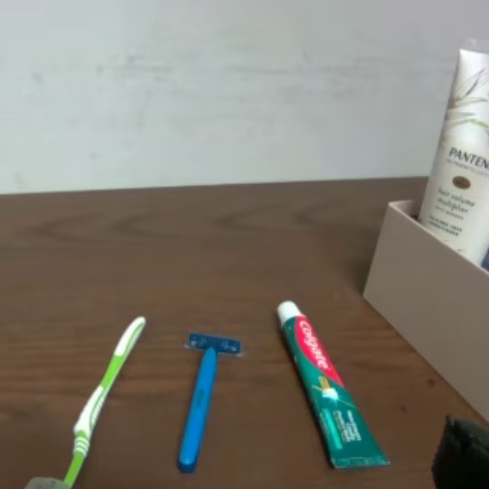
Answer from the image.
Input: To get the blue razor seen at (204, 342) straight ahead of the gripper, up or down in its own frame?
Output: down
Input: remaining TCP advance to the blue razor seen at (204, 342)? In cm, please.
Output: 23.6
